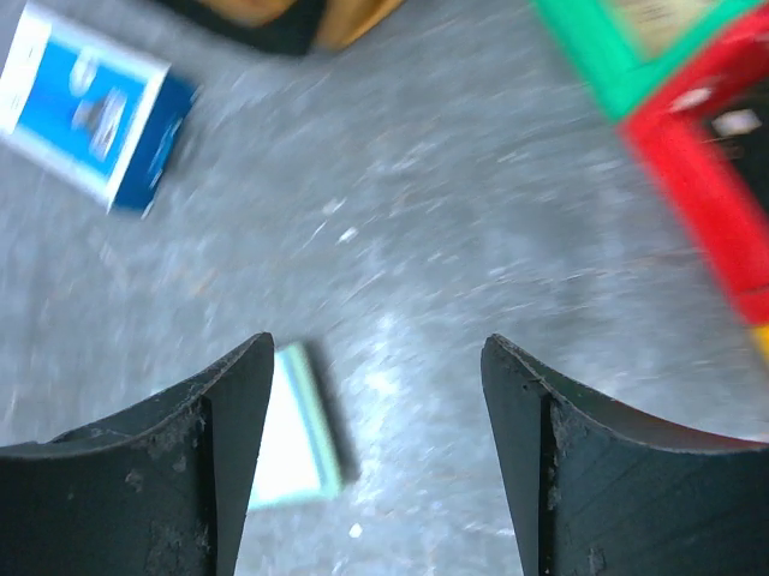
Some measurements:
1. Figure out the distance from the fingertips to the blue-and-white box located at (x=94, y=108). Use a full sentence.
Measured from the fingertips, the blue-and-white box is 372 mm away.
